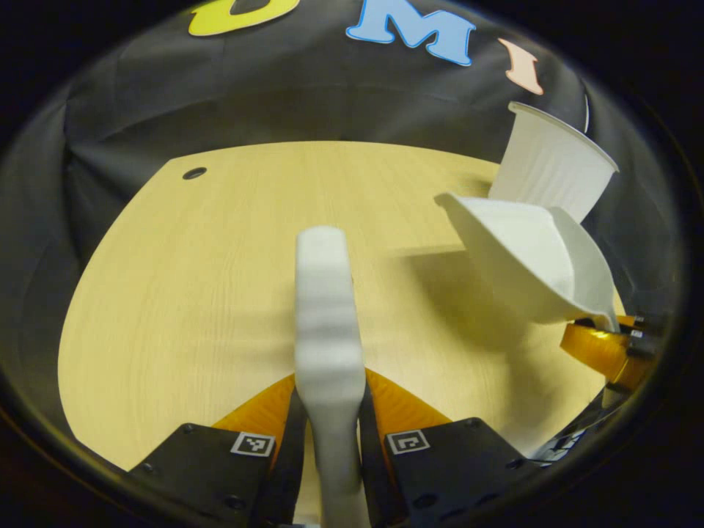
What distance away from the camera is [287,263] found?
0.828 ft

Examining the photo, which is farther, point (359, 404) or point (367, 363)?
point (367, 363)

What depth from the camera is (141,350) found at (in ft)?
0.502

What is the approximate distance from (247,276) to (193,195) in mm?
247

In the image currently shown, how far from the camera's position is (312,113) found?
444 millimetres

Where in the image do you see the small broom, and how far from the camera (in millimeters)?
(325,308), 120 millimeters

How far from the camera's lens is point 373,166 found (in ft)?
1.426

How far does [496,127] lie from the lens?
1.595 ft

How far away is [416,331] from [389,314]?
0.034 m

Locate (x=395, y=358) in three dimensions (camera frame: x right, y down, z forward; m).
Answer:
(0.041, 0.097, 0.194)

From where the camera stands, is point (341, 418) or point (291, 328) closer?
point (341, 418)

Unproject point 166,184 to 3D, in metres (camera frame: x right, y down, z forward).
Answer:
(-0.389, -0.199, 0.358)

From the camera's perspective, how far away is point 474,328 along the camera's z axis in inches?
8.73

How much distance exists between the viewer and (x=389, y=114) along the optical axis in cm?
46.7

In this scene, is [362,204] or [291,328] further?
[362,204]

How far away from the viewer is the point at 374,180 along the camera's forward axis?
0.395 metres

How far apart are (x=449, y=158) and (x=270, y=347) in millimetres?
634

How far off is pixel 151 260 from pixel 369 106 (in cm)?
57.0
